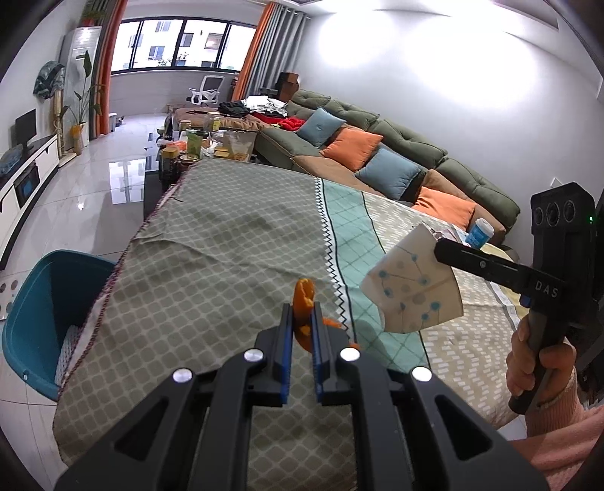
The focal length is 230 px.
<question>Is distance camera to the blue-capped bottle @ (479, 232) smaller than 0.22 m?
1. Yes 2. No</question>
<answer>2</answer>
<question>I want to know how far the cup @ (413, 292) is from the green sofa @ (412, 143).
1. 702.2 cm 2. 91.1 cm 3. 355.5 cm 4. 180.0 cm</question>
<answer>4</answer>
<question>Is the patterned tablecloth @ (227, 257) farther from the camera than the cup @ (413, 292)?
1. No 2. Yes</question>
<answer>2</answer>
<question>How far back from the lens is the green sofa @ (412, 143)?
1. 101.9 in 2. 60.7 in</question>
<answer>2</answer>
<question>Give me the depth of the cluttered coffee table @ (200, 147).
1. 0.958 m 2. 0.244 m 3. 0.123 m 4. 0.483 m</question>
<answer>1</answer>
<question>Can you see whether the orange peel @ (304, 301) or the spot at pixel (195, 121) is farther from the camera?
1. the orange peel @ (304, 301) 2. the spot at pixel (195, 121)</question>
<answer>2</answer>
